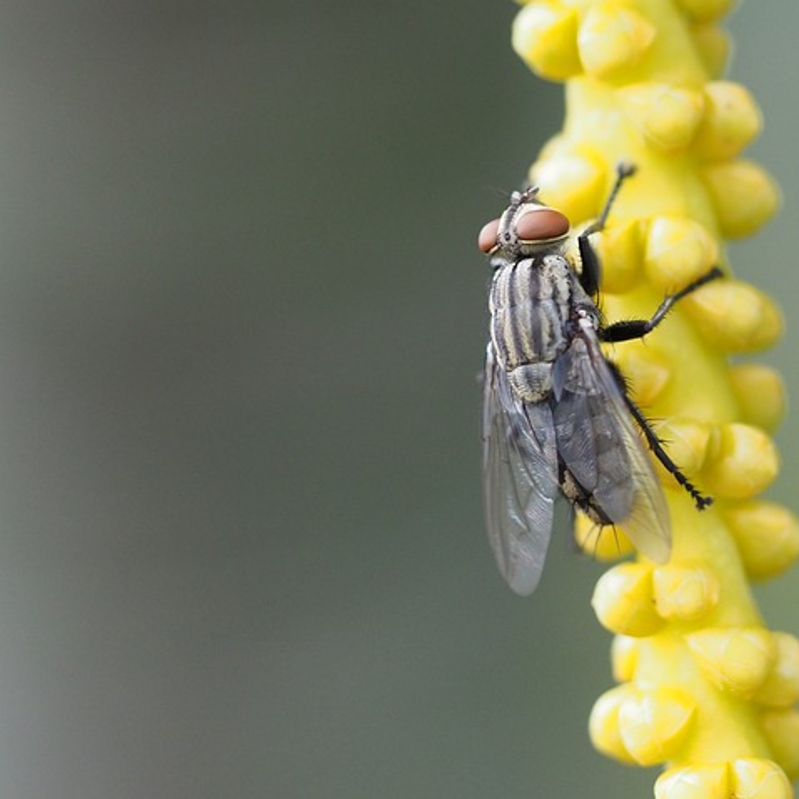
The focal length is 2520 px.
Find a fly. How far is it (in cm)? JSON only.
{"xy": [562, 396], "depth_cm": 8.3}
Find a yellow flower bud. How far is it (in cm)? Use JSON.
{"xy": [734, 316], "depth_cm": 6.5}
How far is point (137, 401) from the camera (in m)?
0.096
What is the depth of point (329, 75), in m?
0.100
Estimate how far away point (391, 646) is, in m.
0.113
